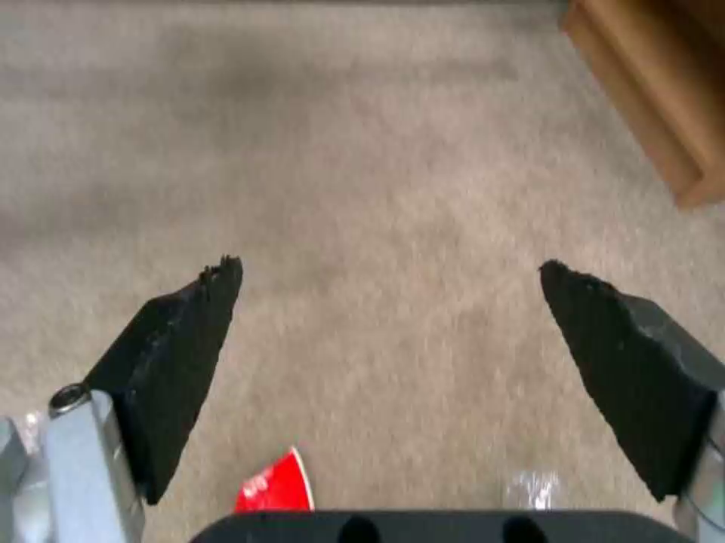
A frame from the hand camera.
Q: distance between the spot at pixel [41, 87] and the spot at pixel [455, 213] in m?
0.566
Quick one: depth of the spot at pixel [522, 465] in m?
0.415
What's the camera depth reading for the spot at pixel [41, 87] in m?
0.466
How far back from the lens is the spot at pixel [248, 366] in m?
0.392
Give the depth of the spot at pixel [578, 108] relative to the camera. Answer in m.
0.714
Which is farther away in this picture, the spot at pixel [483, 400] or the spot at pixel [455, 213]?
spot at pixel [455, 213]
